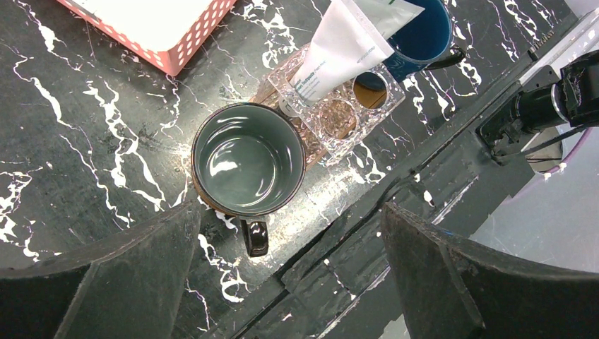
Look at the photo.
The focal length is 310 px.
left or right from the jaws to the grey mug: left
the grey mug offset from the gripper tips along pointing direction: 12.6 centimeters
